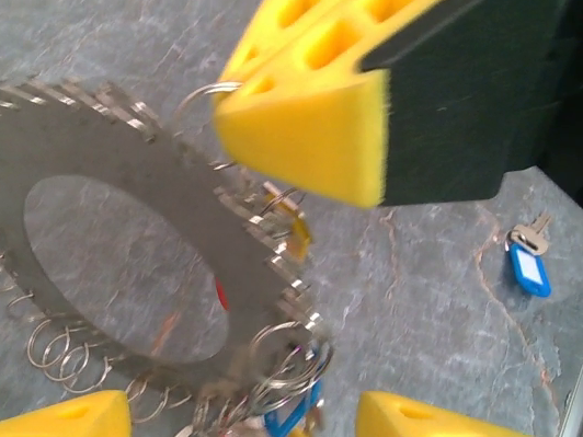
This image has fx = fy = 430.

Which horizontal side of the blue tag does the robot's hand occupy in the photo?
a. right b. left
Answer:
b
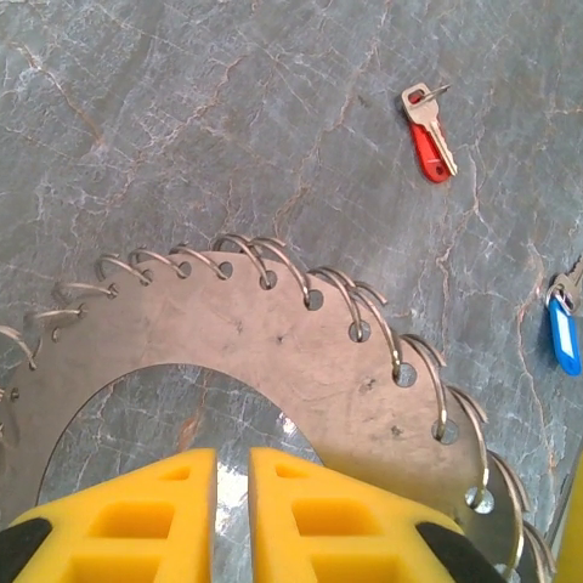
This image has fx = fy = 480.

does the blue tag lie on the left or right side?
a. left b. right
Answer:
b
